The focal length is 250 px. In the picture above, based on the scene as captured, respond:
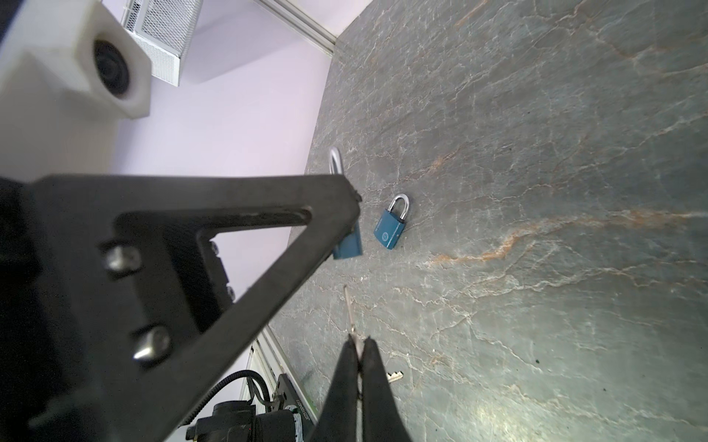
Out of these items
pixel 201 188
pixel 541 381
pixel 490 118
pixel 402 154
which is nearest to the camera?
pixel 201 188

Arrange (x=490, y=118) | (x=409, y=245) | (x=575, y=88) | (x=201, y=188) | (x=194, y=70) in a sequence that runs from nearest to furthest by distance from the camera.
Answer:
(x=201, y=188), (x=575, y=88), (x=490, y=118), (x=409, y=245), (x=194, y=70)

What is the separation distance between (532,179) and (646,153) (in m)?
0.061

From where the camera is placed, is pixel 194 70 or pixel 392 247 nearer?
pixel 392 247

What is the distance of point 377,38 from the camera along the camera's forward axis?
1.525ft

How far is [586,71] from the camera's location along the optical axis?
0.605ft

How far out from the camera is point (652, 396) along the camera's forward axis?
0.423 ft

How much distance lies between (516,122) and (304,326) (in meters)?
0.427

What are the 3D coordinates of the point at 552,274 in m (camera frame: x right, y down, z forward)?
(0.136, 0.041, 0.174)

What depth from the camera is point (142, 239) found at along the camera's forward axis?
0.226 feet

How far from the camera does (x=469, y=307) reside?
216 mm

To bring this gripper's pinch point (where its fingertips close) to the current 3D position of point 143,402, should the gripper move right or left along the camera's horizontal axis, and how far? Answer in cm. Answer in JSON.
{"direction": "left", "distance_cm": 4.8}

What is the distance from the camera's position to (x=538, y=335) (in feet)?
0.566

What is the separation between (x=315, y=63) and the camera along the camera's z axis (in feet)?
2.256

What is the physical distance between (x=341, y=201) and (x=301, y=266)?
2.3cm

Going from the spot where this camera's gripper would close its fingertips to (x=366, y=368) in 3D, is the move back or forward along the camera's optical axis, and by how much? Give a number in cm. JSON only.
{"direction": "back", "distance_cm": 1.7}

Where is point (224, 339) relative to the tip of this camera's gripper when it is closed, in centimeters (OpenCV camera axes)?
(-3.4, -1.9, -2.9)

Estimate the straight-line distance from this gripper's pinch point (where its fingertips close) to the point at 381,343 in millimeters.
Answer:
217

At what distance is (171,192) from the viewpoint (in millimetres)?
70

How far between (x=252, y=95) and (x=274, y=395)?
24.02 inches

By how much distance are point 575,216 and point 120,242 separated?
236mm

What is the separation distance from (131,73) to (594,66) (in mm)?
282

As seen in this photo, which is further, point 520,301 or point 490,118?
point 490,118

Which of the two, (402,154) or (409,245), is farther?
(402,154)

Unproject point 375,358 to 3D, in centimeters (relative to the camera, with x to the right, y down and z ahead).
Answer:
(0.6, 4.5, 8.2)

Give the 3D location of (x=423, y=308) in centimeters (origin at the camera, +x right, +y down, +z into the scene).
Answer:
(6.7, 9.1, 25.4)

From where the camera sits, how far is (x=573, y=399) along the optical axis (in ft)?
0.497
